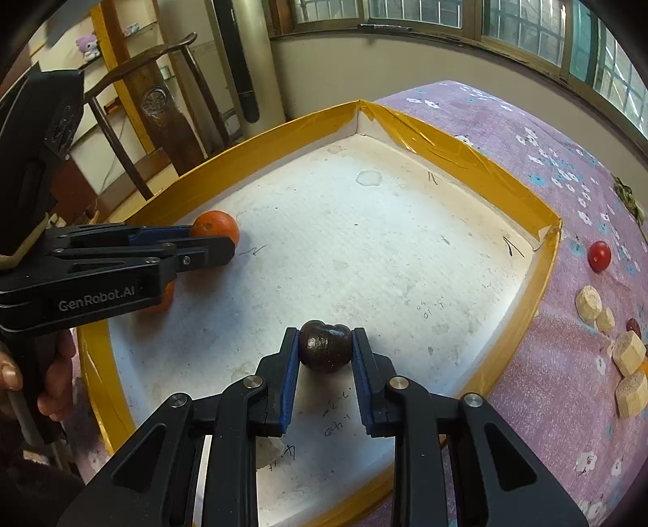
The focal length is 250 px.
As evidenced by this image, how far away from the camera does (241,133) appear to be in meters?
1.797

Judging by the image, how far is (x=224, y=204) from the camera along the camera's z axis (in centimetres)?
20.1

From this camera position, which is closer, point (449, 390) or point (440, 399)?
point (440, 399)

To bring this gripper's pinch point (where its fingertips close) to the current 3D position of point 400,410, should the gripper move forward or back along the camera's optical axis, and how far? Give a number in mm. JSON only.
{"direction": "back", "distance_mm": 61}

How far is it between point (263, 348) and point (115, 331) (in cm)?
13.1

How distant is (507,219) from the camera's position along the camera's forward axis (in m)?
0.166

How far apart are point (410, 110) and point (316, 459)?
410 mm

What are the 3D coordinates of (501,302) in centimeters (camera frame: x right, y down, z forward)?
(12.0, 2.2, 13.5)

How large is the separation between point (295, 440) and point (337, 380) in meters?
0.040

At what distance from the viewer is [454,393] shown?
0.110 m

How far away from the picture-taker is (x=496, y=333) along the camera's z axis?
4.82 inches

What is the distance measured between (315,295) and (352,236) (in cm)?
5.1

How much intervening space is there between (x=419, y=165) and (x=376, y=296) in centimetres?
14.6

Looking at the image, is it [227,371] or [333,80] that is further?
[333,80]

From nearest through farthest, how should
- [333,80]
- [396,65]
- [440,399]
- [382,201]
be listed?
1. [440,399]
2. [382,201]
3. [396,65]
4. [333,80]

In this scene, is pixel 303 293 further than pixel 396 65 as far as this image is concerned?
No

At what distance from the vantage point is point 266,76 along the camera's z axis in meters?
1.294

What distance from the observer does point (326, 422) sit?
111 millimetres

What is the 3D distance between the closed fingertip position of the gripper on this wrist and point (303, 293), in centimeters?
3.5

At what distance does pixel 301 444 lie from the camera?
0.347 ft

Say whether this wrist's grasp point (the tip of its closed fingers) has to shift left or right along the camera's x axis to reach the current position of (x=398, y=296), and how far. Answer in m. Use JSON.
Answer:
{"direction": "right", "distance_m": 0.045}

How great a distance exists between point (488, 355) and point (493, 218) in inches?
4.94

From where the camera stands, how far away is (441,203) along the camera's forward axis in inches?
7.24

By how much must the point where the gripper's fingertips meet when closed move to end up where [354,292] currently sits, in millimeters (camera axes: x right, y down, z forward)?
(19, -23, 21)

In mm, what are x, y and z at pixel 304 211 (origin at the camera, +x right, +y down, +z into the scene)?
(-13, -45, 189)

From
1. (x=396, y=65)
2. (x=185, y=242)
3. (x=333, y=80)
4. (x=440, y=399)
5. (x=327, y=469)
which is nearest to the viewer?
(x=440, y=399)

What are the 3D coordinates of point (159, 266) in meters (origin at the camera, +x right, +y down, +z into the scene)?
(-0.063, -0.002, 0.083)
